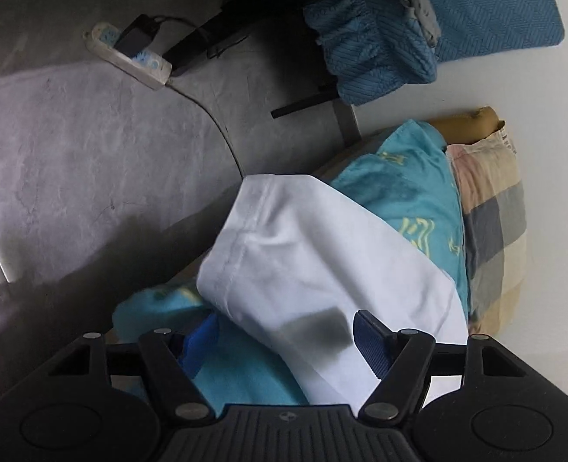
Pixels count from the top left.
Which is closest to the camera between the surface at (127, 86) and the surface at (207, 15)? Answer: The surface at (127, 86).
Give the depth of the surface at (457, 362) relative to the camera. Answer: 3.4 inches.
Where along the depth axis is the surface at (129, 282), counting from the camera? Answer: 18.4 inches.
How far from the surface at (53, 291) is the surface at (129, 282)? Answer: 5.2 inches.
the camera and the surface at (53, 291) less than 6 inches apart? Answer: No.
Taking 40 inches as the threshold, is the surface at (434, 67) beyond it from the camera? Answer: No.
